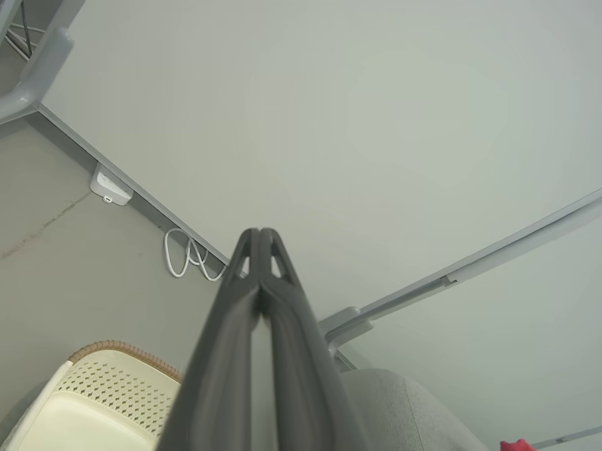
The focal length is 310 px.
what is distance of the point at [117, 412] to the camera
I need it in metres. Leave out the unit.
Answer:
0.458
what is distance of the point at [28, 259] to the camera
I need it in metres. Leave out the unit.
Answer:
0.484
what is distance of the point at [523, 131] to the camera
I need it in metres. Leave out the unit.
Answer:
0.639
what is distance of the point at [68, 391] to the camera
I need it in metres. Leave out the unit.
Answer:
0.417
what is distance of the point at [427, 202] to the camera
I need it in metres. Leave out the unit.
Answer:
0.734
